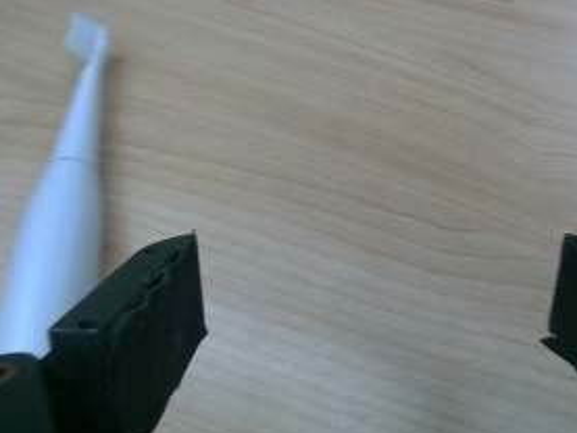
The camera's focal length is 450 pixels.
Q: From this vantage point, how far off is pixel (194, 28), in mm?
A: approx. 230 mm
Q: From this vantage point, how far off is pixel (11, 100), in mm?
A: approx. 207 mm
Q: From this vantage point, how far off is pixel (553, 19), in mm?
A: approx. 226 mm
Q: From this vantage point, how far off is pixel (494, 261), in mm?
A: approx. 154 mm
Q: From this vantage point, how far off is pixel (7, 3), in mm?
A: approx. 246 mm
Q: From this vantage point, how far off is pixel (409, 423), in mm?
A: approx. 127 mm
